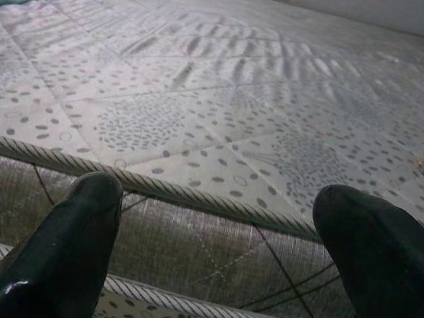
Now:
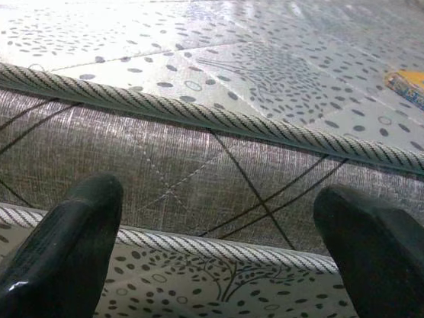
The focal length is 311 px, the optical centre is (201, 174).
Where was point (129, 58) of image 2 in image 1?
[188, 152]
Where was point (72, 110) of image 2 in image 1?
[146, 201]
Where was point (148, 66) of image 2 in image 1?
[204, 160]
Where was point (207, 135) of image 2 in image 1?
[251, 228]
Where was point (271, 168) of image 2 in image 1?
[302, 259]
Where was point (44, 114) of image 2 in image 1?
[126, 204]
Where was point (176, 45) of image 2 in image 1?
[225, 137]
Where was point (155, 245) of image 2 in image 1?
[199, 311]
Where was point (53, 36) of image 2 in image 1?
[130, 131]
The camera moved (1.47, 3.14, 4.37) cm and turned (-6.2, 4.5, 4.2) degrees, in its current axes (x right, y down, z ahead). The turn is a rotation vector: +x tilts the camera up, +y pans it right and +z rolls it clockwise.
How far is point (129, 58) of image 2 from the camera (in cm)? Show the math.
In image 1: (188, 152)
Lens distortion: small
Corrected for the turn = (188, 152) rotated by (6.2, -4.5, -4.2) degrees = (160, 119)
Parallax in y = 119 - 58 = 61 px
Pixels from centre = 119 - 174 = -55 px
Depth = (focal length × move down - pixels from centre × move ahead) / parallax = (311 × 3.14 - (-55) × 4.37) / 61 = (976.54 - (-240.35)) / 61 = 1216.89 / 61 = 19.9 cm
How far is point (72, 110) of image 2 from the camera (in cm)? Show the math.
In image 1: (146, 201)
Lens distortion: small
Corrected for the turn = (146, 201) rotated by (6.2, -4.5, -4.2) degrees = (122, 172)
Parallax in y = 172 - 110 = 62 px
Pixels from centre = 172 - 174 = -2 px
Depth = (focal length × move down - pixels from centre × move ahead) / parallax = (311 × 3.14 - (-2) × 4.37) / 62 = (976.54 - (-8.74)) / 62 = 985.28 / 62 = 15.9 cm
